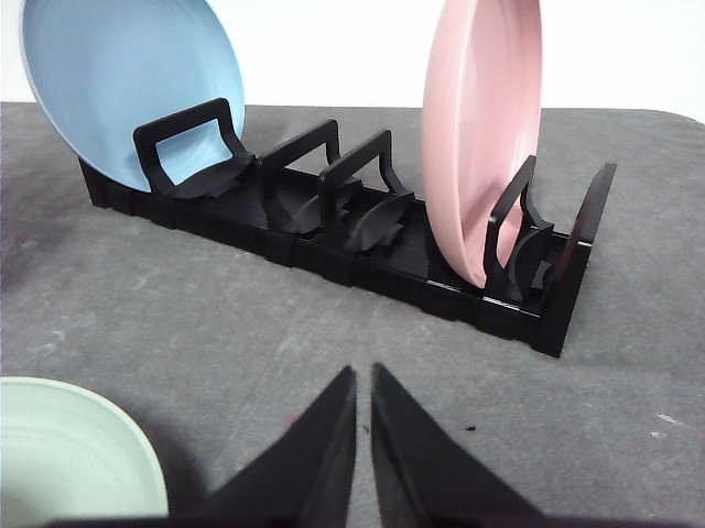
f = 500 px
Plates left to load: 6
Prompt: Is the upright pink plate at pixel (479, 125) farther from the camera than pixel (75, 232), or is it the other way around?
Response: pixel (75, 232)

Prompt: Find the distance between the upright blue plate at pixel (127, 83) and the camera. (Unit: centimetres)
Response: 41.9 centimeters

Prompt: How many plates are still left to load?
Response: There are 6 plates left to load.

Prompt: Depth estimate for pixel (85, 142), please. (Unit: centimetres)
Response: 37.7 centimeters

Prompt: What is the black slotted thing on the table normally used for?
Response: Holding dishes upright

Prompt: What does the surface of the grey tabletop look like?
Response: Speckled, with a few small marks

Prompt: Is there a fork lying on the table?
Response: No, there isn't.

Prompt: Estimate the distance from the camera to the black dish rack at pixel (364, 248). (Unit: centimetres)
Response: 35.3 centimeters

